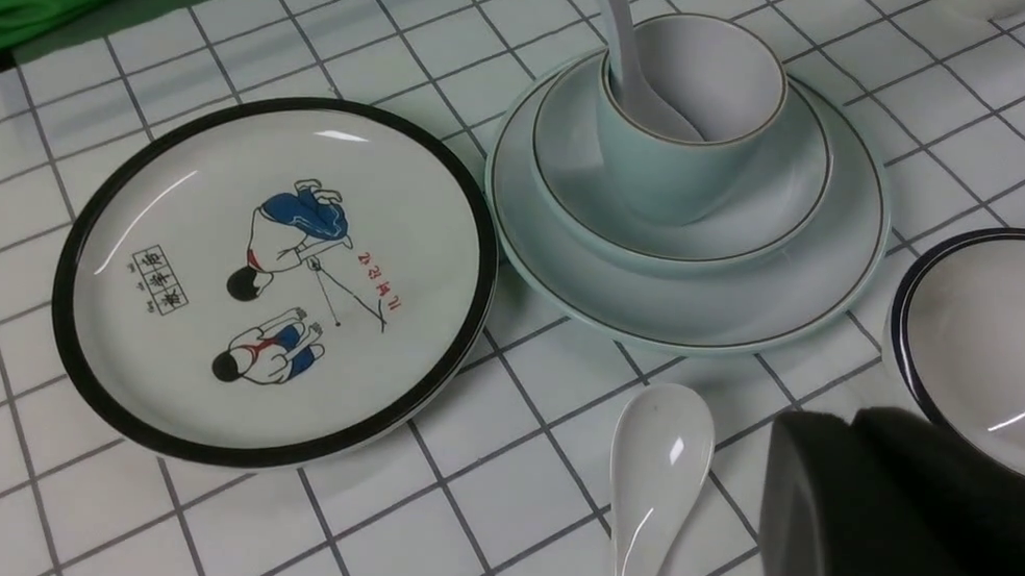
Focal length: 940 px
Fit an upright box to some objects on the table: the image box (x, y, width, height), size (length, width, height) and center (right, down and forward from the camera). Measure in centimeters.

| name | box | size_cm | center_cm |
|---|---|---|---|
| white plate with black rim | [52, 98, 446, 370] | [18.0, 17.8, 2.2] | [-10.1, -0.6, 40.9] |

